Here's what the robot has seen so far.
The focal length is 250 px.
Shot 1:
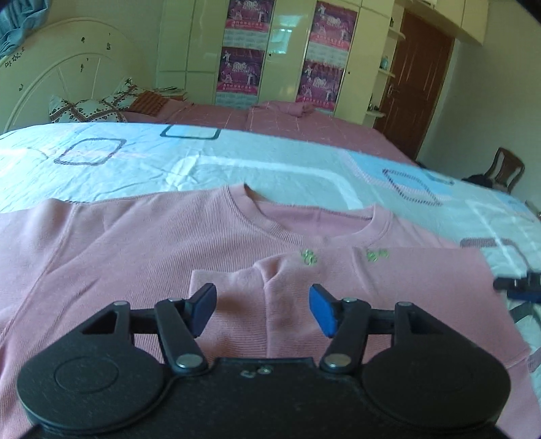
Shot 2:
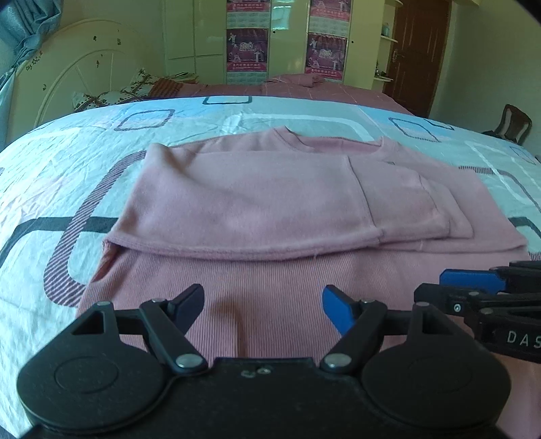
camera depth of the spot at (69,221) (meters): 0.212
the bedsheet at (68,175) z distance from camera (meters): 0.276
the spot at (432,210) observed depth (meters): 0.230
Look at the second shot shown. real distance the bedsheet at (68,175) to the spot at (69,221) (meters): 0.119
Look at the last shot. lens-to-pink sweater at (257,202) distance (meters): 0.236
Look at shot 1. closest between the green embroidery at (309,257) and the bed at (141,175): green embroidery
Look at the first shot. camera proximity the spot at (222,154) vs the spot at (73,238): spot at (73,238)
